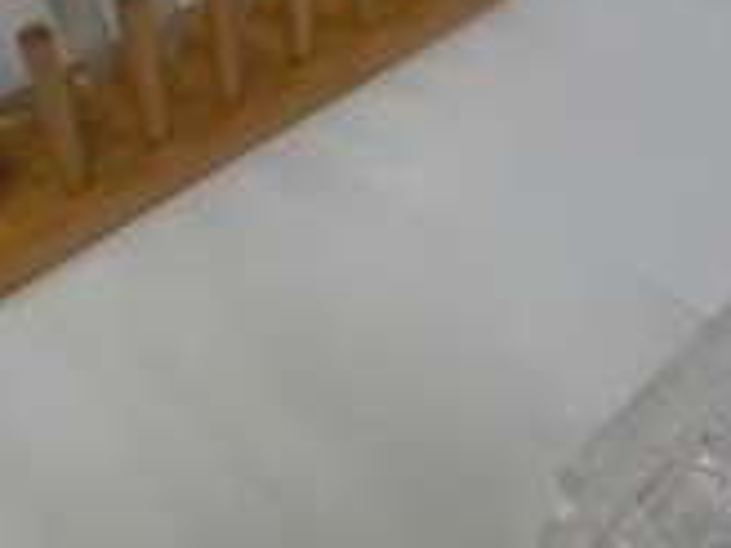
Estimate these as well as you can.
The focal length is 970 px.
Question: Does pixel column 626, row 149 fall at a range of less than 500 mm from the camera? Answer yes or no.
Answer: Yes.

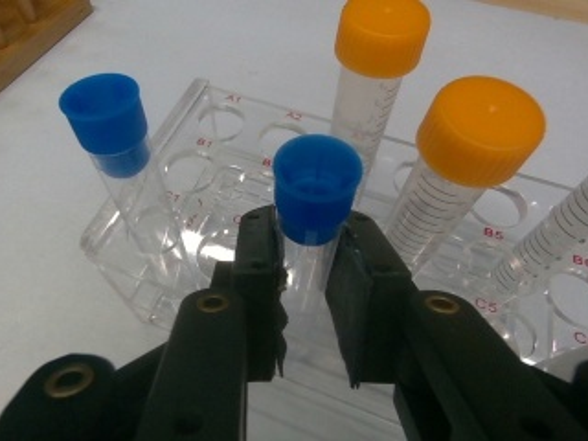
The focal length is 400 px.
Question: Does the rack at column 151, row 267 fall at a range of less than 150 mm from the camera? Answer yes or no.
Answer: Yes.

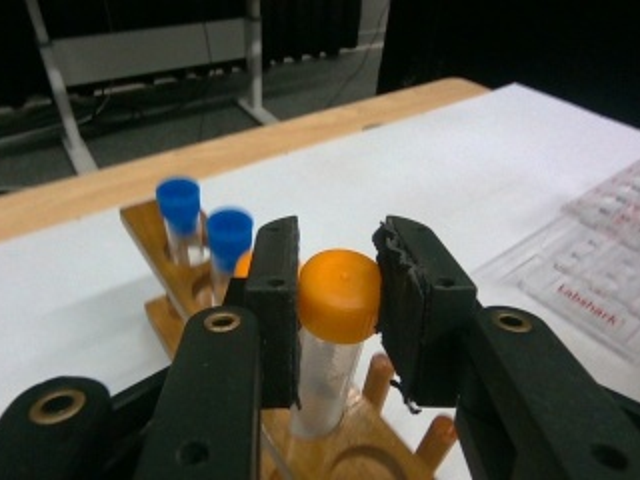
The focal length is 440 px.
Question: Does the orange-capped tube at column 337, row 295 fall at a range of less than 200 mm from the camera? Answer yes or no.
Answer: Yes.

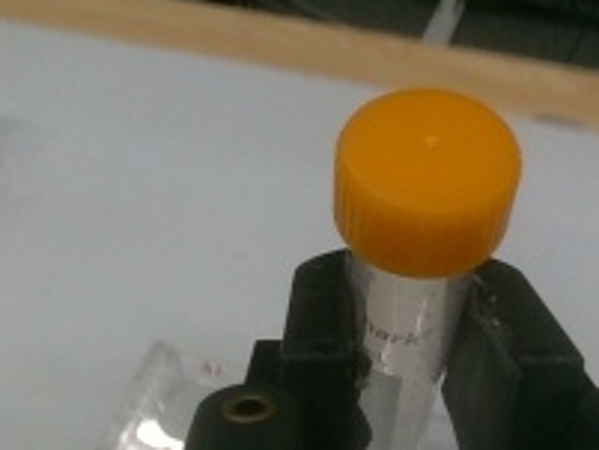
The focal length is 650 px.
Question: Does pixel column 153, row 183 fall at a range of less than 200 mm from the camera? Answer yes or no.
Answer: No.

